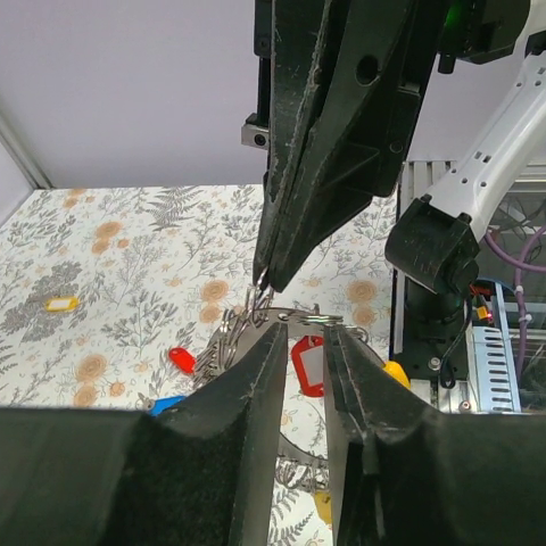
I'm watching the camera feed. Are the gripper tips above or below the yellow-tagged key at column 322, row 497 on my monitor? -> above
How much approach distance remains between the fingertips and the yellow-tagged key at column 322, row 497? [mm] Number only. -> 23
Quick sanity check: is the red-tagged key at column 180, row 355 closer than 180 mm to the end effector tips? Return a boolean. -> false
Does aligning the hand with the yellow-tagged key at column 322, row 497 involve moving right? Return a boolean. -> true
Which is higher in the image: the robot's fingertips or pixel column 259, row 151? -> pixel column 259, row 151
